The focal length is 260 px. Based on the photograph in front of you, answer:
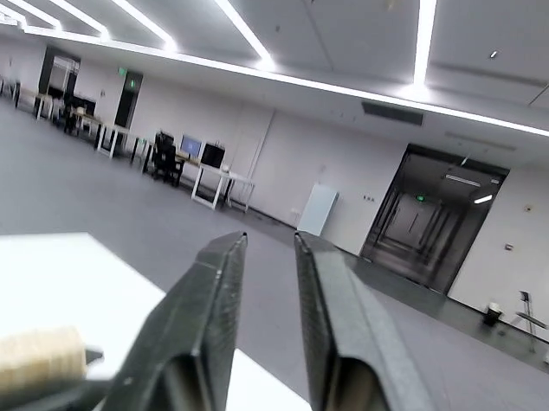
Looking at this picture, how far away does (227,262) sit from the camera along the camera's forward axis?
0.07m

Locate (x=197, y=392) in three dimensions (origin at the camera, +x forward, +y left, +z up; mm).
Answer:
(53, 16, -39)

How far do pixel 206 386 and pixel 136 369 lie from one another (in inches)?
0.62

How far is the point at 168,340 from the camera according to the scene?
2.05 inches

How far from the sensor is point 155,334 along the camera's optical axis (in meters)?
0.05

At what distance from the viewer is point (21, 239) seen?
1.879ft

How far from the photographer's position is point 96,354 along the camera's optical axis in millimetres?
147

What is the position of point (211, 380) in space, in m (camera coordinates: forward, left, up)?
(0.057, 0.014, -0.039)

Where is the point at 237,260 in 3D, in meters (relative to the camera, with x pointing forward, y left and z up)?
(0.083, 0.012, -0.017)

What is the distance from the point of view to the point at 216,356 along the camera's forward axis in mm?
59

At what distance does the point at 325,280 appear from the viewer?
0.218 feet

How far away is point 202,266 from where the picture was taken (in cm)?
7.2

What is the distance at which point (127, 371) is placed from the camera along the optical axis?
0.05 meters
